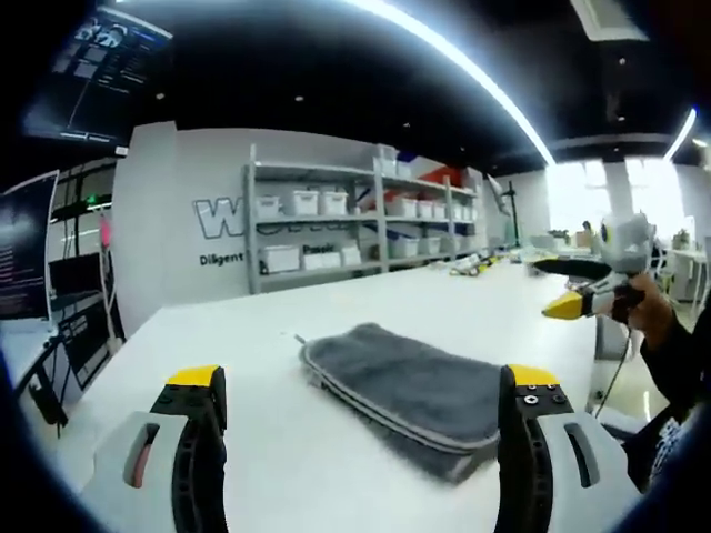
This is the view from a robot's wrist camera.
### From where the camera sits, does the point at (452, 245) lie nearer than the point at (494, 292)?
No

### From where the camera sits, does the point at (497, 116) lie nearer than the point at (456, 380)?
No

### From where the camera sits, does the point at (279, 388) lie nearer than the point at (366, 195)?
Yes

### From where this photo was taken, how far away is the point at (312, 410)? Reply in plain English.
Around 26.3 centimetres.

### How far is the point at (312, 410) from the point at (456, 380)? Reply in plain English.
Looks like 19.0 centimetres.

### How far is the point at (494, 292) located from the point at (279, 388)? Reply in plain English.
About 76.9 centimetres apart.

